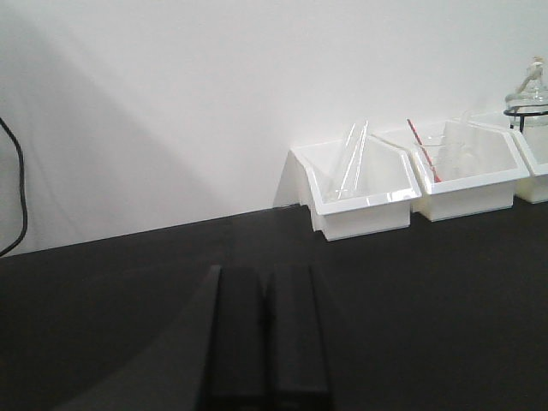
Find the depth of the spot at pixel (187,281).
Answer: 59.2 cm.
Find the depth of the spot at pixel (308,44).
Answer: 75.4 cm.
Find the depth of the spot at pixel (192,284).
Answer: 58.2 cm.
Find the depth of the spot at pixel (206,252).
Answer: 67.5 cm.
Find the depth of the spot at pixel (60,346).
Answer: 49.6 cm.
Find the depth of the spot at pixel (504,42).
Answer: 78.4 cm.
